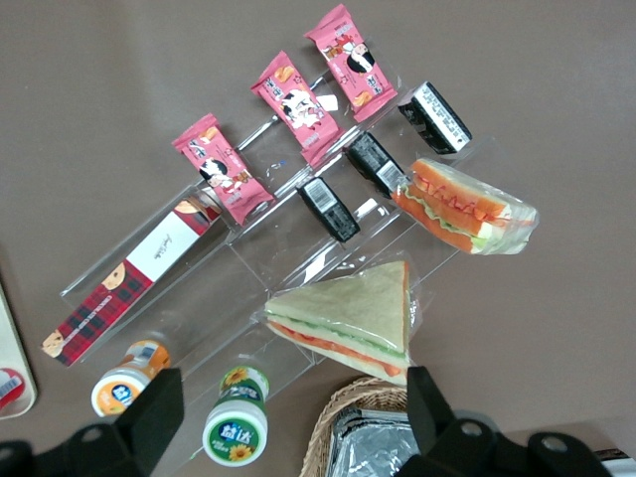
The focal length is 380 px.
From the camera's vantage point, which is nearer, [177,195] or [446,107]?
[446,107]

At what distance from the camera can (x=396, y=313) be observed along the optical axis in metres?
0.322

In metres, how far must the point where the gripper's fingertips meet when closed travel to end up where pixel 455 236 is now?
0.198

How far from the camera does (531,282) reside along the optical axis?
573 mm

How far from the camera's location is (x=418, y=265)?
556 mm

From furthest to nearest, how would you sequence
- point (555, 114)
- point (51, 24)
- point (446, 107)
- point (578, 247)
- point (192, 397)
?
point (578, 247) > point (555, 114) > point (51, 24) > point (192, 397) > point (446, 107)

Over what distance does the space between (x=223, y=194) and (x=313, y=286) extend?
6.57 inches

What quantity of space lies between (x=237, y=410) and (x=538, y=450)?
0.941ft

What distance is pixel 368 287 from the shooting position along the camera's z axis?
0.354m

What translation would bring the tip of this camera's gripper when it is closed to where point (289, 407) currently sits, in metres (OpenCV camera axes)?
(-0.040, 0.204, 0.425)

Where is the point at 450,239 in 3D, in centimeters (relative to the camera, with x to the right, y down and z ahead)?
(10.4, 0.1, 31.0)

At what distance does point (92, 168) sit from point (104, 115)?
0.230 ft

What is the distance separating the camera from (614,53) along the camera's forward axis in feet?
1.706

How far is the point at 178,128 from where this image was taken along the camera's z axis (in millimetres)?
497

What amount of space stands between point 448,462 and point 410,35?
0.529 meters

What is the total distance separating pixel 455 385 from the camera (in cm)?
59.5

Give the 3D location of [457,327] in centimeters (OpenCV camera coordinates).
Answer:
(20.4, 13.4, 57.7)

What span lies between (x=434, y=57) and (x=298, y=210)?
10.71 inches

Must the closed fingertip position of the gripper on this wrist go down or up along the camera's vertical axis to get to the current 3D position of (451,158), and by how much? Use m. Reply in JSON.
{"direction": "up", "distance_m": 0.137}

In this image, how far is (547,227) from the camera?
0.559 meters

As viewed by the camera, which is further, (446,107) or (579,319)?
(579,319)

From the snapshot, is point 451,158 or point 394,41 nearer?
point 451,158

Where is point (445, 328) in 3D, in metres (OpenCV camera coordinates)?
(0.186, 0.135, 0.576)

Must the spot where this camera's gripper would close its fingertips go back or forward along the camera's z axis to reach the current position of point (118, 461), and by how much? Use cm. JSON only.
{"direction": "back", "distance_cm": 7.4}

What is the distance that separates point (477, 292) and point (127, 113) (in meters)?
0.545

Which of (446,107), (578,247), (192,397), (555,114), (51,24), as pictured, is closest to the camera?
(446,107)

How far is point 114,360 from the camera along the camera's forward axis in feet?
1.775
